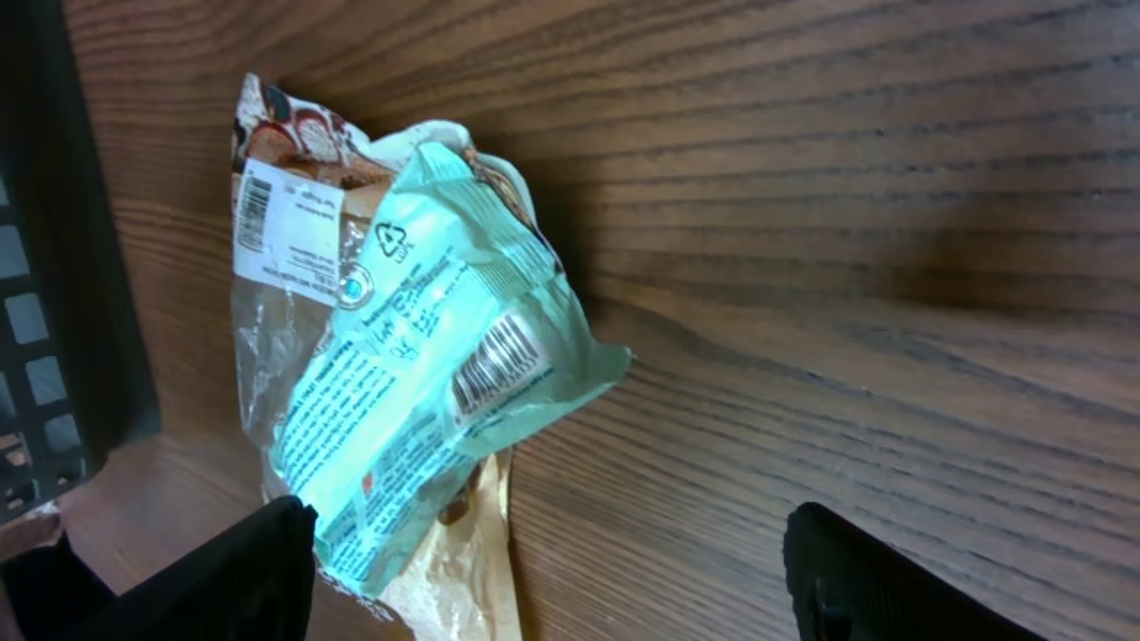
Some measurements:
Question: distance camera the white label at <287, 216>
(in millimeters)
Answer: roughly 182 mm

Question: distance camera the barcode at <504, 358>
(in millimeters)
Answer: roughly 138 mm

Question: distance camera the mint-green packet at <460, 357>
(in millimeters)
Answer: roughly 147 mm

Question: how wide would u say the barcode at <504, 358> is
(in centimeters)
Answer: roughly 1.2 cm

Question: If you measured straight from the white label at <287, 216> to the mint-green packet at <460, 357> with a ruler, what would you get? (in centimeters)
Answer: roughly 8.2 cm

